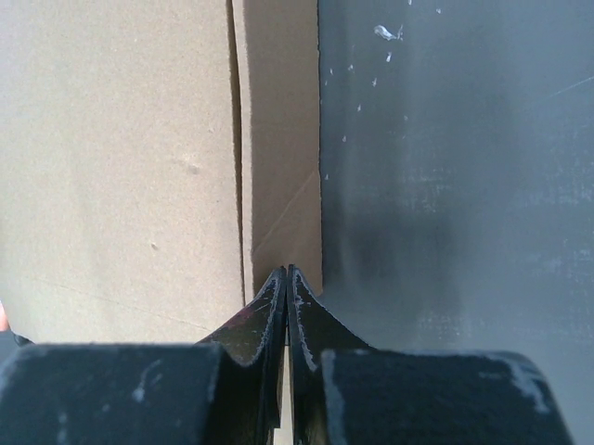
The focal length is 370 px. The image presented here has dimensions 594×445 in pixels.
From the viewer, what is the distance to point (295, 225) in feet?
0.528

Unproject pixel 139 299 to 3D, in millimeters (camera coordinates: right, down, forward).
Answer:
(-79, 37, 181)

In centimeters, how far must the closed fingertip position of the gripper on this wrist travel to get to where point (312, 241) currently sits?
3.5

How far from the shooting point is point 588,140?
0.129 meters

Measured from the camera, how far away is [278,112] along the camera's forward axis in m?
0.142

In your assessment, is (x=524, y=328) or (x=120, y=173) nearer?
(x=524, y=328)

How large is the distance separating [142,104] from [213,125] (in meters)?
0.041

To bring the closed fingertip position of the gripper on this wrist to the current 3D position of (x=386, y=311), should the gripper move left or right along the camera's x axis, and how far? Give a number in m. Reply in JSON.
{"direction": "right", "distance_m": 0.048}

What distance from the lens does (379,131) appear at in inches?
6.58

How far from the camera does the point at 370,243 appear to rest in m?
0.178

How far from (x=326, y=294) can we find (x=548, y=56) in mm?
140

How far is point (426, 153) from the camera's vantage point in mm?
158

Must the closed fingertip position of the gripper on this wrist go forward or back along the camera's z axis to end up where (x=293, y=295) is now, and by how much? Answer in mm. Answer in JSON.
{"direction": "back", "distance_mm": 38}

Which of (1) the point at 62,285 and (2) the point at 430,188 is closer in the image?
(2) the point at 430,188

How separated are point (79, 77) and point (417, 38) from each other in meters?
0.157

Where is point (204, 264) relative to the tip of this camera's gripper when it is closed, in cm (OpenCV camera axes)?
(-3.4, -0.4, 0.1)

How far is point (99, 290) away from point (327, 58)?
0.173 meters

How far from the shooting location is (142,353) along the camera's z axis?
0.033 m

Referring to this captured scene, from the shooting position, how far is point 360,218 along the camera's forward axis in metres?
0.179

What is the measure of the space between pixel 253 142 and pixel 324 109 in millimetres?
65

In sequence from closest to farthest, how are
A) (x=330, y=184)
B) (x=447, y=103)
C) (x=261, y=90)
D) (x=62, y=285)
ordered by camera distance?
(x=261, y=90) → (x=447, y=103) → (x=330, y=184) → (x=62, y=285)

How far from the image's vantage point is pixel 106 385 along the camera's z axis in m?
0.031

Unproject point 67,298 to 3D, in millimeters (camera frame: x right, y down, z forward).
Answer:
(-145, 46, 227)

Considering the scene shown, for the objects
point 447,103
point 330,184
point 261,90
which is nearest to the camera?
point 261,90

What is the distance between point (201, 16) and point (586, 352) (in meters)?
0.190

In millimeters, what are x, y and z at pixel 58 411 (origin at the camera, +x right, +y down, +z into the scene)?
(-20, 15, 30)

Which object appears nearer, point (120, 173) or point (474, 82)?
point (474, 82)
